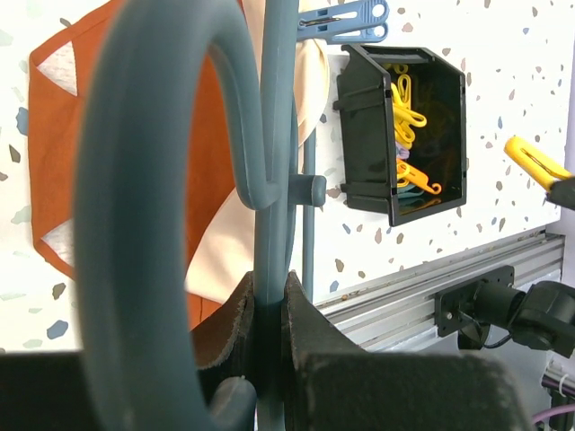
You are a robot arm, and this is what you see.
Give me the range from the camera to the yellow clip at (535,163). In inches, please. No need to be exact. The z-distance from the camera to the yellow clip at (535,163) is 10 inches.
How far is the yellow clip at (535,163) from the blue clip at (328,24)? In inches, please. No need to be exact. distance from the yellow clip at (535,163) to the blue clip at (328,24) is roughly 7 inches
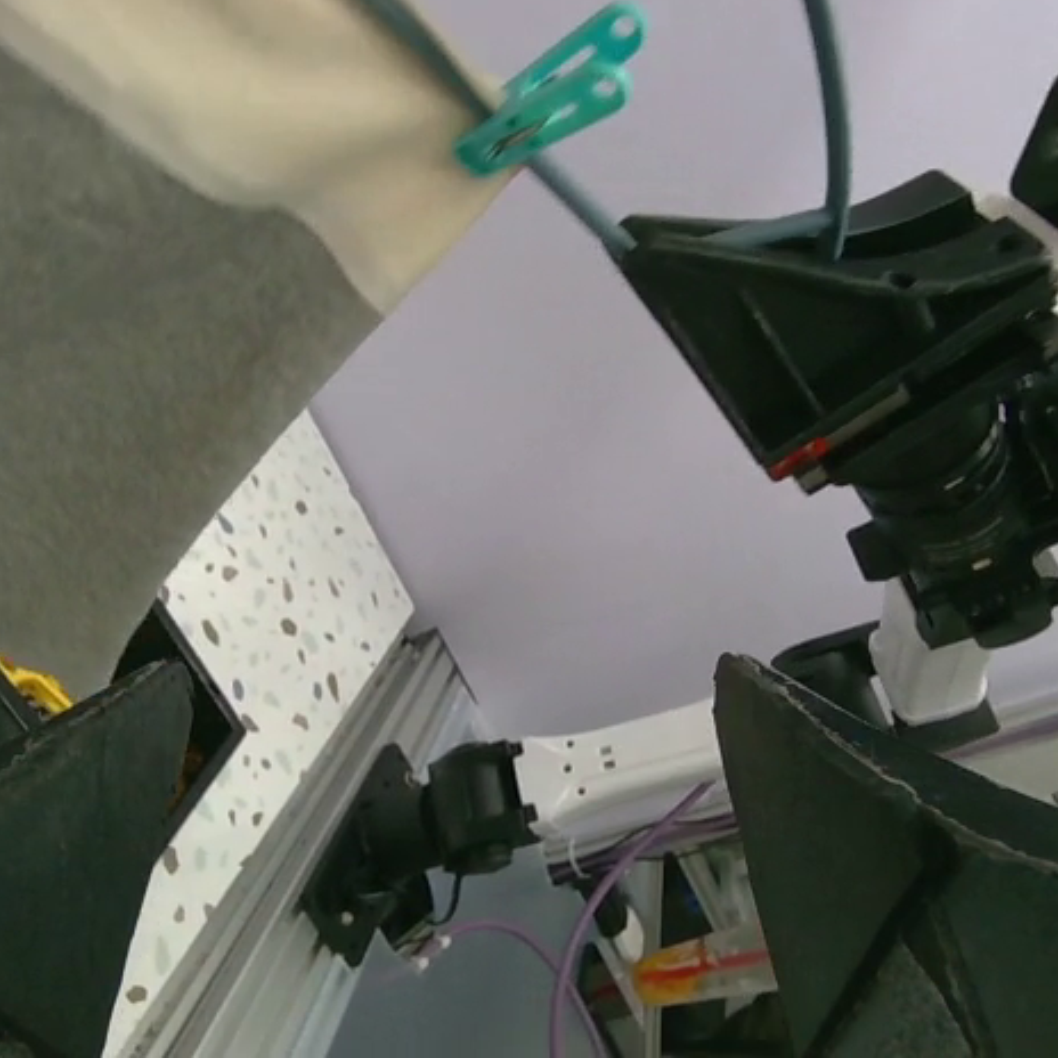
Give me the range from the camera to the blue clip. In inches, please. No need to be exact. The z-distance from the camera to the blue clip is 8 inches.
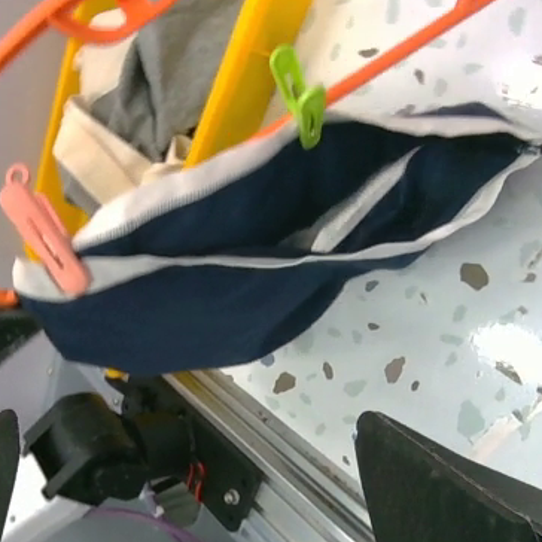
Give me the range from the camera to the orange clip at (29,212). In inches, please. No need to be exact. The z-distance from the camera to the orange clip at (29,212) is 10 inches.
